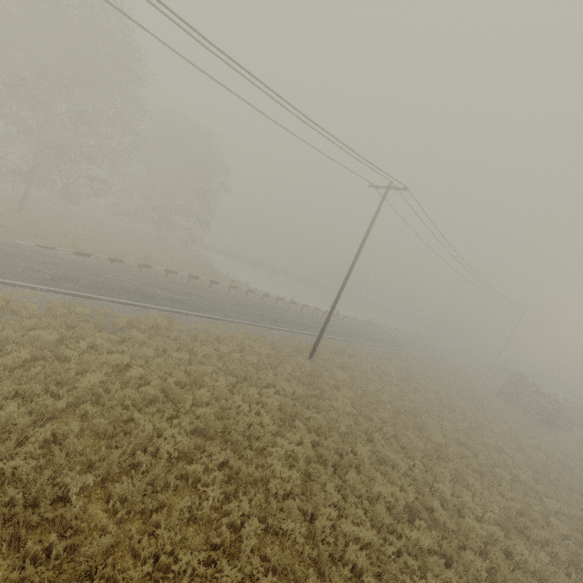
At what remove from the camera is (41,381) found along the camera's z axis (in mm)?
7992

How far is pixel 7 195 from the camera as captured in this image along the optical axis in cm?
2906

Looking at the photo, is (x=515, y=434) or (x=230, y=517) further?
(x=515, y=434)

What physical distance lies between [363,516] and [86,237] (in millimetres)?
28840

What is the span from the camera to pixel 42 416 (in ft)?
23.4

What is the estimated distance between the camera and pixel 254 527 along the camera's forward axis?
6.60 meters

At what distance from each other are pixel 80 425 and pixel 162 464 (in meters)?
2.60

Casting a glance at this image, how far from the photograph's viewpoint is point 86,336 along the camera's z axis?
1134cm

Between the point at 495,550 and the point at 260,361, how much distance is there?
10.5 m

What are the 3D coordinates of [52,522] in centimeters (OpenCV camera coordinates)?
(-443, 428, 540)

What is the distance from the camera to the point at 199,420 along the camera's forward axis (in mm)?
9070

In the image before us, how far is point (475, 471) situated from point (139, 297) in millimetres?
19667

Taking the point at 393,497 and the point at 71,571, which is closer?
the point at 71,571

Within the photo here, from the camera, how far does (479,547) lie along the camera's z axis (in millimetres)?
9188

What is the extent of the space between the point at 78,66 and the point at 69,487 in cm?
2852

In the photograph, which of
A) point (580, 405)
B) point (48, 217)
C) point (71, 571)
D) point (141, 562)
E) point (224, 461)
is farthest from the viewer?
point (580, 405)

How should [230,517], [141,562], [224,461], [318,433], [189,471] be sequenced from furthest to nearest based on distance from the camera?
[318,433] → [224,461] → [189,471] → [230,517] → [141,562]

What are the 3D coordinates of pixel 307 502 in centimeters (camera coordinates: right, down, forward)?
(42, 557, 770)

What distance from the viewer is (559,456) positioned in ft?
67.6

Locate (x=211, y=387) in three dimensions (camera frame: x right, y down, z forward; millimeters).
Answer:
(-3115, 3755, 11391)

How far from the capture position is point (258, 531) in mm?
6594
